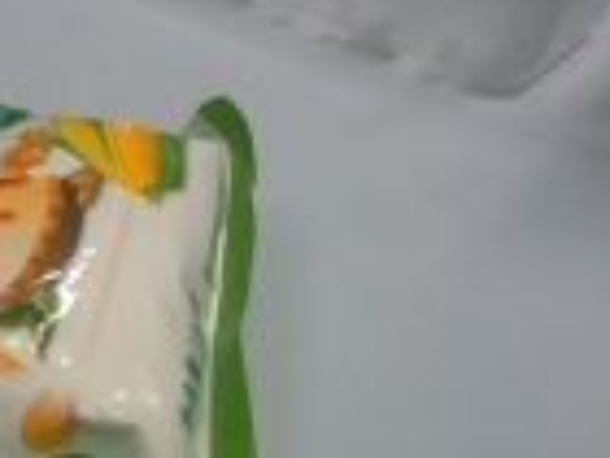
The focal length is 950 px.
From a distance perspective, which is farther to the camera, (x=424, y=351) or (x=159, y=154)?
(x=424, y=351)

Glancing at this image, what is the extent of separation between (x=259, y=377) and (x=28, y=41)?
0.662ft

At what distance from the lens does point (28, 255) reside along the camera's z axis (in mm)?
183

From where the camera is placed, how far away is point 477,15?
37.2 cm

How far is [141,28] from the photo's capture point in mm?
396

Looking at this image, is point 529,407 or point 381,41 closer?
point 529,407

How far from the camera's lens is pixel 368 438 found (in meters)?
0.22

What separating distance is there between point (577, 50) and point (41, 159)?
31.1 cm

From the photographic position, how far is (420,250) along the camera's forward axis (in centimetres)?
28.8

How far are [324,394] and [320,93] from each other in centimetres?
16.7

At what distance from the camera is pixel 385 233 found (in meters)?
0.29

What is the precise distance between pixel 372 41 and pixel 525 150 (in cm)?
8.6

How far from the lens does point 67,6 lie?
401mm

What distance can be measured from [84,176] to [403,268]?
0.11 meters

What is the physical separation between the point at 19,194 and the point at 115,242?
0.03 meters

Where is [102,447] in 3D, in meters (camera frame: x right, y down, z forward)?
(-0.035, 0.037, 0.160)

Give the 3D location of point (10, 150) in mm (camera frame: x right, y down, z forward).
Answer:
(-68, -18, 215)

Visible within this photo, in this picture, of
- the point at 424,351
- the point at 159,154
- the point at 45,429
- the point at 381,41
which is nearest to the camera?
the point at 45,429

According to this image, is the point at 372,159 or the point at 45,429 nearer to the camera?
the point at 45,429

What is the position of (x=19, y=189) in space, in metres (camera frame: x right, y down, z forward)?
(-0.061, -0.008, 0.199)

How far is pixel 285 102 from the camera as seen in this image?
356 mm

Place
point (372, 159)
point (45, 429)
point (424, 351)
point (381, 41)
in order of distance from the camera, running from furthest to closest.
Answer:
point (381, 41) → point (372, 159) → point (424, 351) → point (45, 429)

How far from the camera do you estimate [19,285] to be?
0.579 ft
